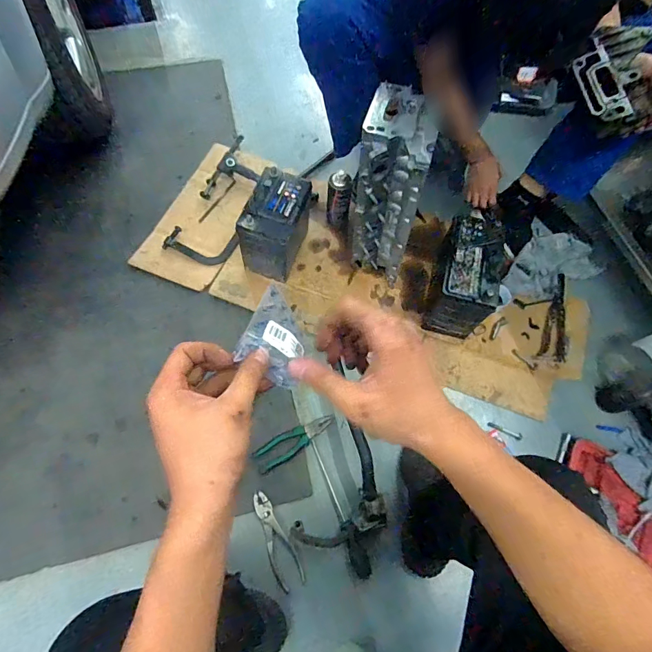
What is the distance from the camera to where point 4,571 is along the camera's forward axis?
81.6 cm

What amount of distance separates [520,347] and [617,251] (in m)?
0.34

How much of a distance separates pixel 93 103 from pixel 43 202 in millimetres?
305

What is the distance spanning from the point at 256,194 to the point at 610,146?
83.4 cm

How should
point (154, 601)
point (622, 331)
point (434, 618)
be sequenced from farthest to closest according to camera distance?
point (622, 331), point (434, 618), point (154, 601)

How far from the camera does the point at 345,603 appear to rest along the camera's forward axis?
0.81 metres

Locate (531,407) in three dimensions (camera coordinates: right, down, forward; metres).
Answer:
(0.517, 0.206, 0.997)

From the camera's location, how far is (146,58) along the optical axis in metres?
1.44

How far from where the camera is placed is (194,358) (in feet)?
1.11

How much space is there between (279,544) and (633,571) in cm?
68.7

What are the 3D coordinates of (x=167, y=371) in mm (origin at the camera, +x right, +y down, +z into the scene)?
(-130, 38, 324)

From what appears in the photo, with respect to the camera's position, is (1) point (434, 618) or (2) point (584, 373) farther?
(2) point (584, 373)

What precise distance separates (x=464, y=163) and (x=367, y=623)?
110.1 centimetres

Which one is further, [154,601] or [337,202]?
[337,202]

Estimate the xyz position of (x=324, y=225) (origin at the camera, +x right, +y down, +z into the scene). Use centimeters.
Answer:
(-0.3, -29.3, 115.3)

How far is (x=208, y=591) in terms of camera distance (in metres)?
0.30

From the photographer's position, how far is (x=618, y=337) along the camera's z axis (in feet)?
3.34

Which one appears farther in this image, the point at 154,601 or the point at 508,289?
the point at 508,289

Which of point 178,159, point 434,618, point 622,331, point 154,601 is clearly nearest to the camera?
point 154,601

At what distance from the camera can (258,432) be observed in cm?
88.4

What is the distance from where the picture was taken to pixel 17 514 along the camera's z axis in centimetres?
86.6

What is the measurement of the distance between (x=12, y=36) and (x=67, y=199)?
39.8 centimetres

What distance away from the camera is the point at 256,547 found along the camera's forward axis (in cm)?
82.2
